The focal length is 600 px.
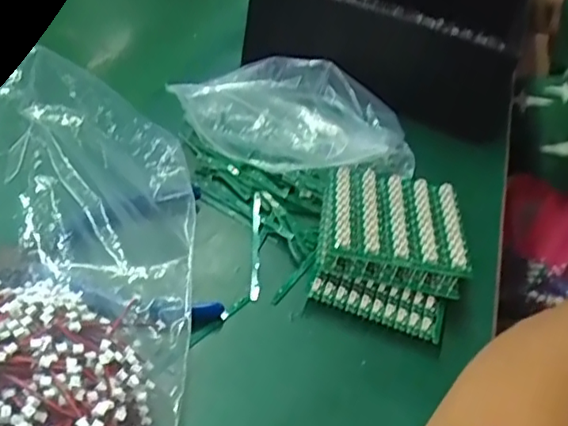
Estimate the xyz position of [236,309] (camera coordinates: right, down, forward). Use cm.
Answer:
(-2.8, 5.6, 35.5)

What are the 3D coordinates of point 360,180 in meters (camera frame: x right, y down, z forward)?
(0.052, -0.022, 0.414)

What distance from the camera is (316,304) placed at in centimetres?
36.3

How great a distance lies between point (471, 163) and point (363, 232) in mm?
251

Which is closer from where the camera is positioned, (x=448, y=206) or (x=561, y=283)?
(x=448, y=206)

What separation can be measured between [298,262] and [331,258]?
32 millimetres

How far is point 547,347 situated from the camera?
32.1 centimetres

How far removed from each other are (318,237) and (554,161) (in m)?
0.845

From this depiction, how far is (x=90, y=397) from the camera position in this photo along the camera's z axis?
264 mm

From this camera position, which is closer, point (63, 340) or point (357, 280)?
point (63, 340)

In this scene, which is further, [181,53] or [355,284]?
[181,53]

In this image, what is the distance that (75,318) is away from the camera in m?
0.282

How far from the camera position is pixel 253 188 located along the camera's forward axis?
0.432 m

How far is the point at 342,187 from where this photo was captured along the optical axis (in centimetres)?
40.4

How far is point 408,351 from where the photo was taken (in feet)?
1.167

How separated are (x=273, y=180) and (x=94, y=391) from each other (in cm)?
22.1

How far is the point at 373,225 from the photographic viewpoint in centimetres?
38.0

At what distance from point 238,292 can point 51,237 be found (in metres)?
0.118

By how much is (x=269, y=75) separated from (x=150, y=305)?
20.9 cm

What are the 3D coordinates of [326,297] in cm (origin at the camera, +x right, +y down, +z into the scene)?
(2.6, 5.1, 36.3)

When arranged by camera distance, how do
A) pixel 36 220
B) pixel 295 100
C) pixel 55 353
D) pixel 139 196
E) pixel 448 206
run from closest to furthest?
pixel 55 353 < pixel 36 220 < pixel 139 196 < pixel 448 206 < pixel 295 100

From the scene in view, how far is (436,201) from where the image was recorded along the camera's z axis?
41.3 centimetres

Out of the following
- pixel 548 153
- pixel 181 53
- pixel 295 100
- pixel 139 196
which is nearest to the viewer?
pixel 139 196
